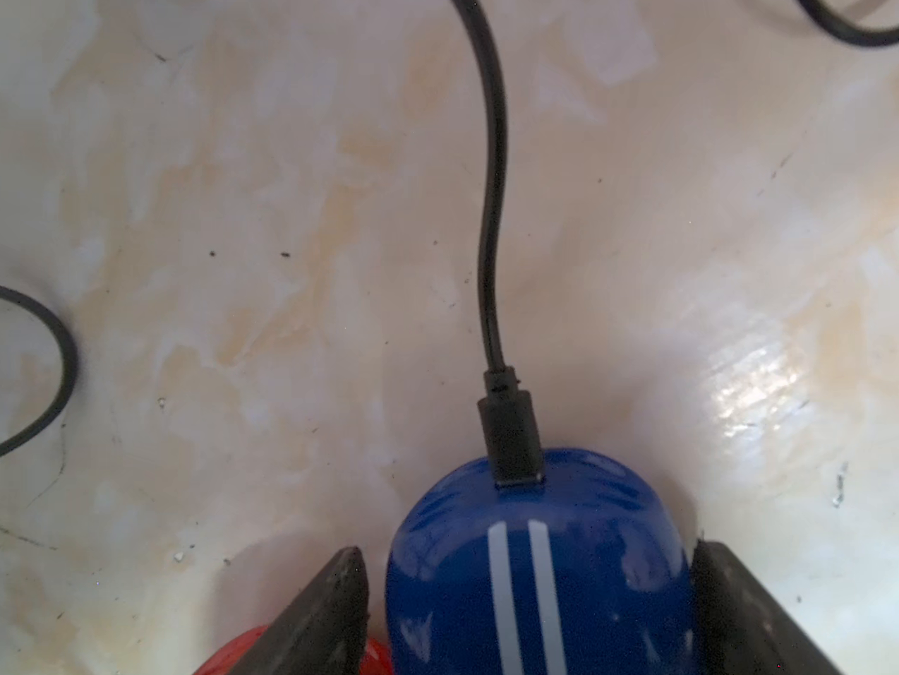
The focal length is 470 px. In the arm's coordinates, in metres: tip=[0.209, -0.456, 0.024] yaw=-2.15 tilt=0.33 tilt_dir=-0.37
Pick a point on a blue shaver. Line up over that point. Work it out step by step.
Blue shaver: pixel (602, 609)
Spot straight below the gripper: (520, 581)
Offset right in the picture ≈ 0.015 m
Offset up in the picture ≈ 0.008 m (as if seen from straight overhead; perspective puts the point's pixel below the landing spot)
Picture right, in the arm's axes = (cos(yaw), sin(yaw)) = (cos(-2.15), sin(-2.15)) = (-0.547, -0.837)
Picture up, in the arm's axes = (-sin(yaw), cos(yaw)) = (0.837, -0.547)
Move = offset right * picture right + offset up * picture up = 0.015 * (-0.547, -0.837) + 0.008 * (0.837, -0.547) = (-0.002, -0.017) m
Goal = tip + move = (0.209, -0.456) + (-0.002, -0.017) = (0.207, -0.473) m
Length of the move = sqrt((-0.002)^2 + (-0.017)^2) = 0.017 m
Lined up already (within 0.02 m)? 0.017 < 0.02, so yes
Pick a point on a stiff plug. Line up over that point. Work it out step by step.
Stiff plug: pixel (510, 433)
Spot straight below the gripper: (520, 581)
Offset right in the picture ≈ -0.001 m
Offset up in the picture ≈ 0.031 m
Picture right, in the arm's axes = (cos(yaw), sin(yaw)) = (cos(-2.15), sin(-2.15)) = (-0.547, -0.837)
Picture up, in the arm's axes = (-sin(yaw), cos(yaw)) = (0.837, -0.547)
Move = offset right * picture right + offset up * picture up = -0.001 * (-0.547, -0.837) + 0.031 * (0.837, -0.547) = (0.026, -0.016) m
Goal = tip + move = (0.209, -0.456) + (0.026, -0.016) = (0.235, -0.472) m
Length of the move = sqrt(0.026^2 + (-0.016)^2) = 0.031 m
Lined up already (within 0.02 m)? 0.031 >= 0.02, so no
